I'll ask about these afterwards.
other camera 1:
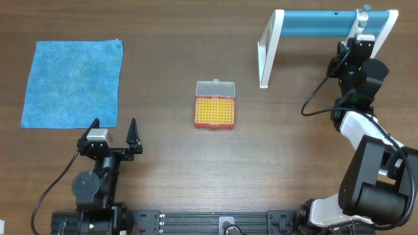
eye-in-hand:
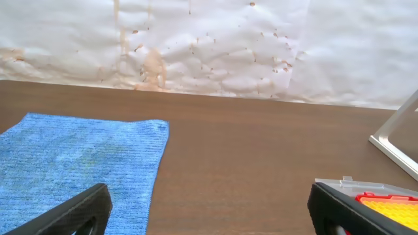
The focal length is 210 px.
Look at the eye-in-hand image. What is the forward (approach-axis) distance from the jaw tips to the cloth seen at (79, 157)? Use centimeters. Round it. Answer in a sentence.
In the gripper's forward direction, the gap from the tips to the cloth seen at (79, 157) measures 19 cm.
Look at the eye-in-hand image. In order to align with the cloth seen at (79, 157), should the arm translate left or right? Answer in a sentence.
The cloth seen at (79, 157) is positioned to the gripper's left.
